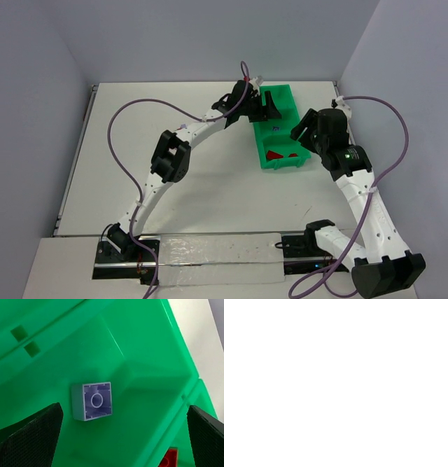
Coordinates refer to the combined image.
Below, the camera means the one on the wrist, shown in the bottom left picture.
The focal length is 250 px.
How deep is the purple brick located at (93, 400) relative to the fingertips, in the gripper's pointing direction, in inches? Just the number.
1.8
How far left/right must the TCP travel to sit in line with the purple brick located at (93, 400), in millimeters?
left: 31
